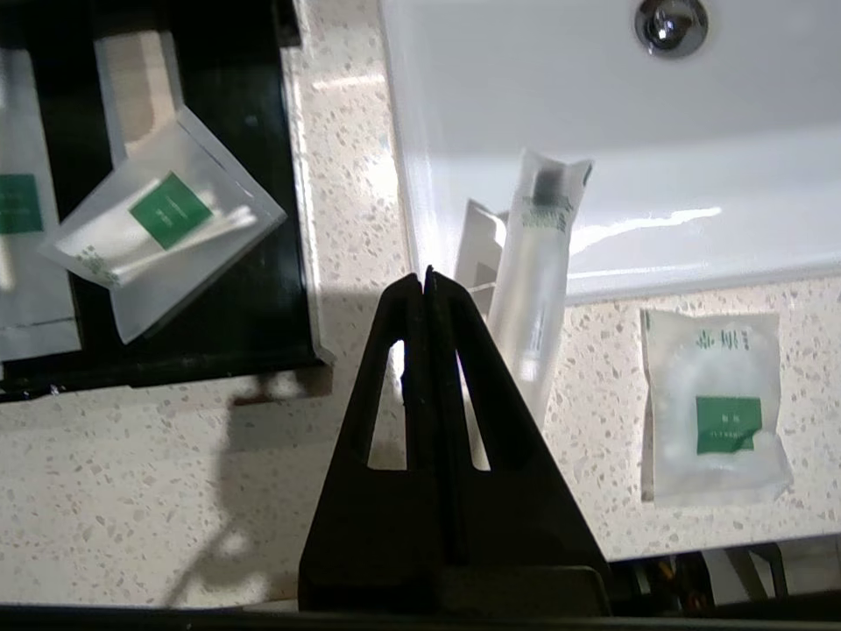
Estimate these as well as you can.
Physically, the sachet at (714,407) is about 9.0 centimetres in length.
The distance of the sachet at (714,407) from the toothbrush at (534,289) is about 9.9 centimetres.
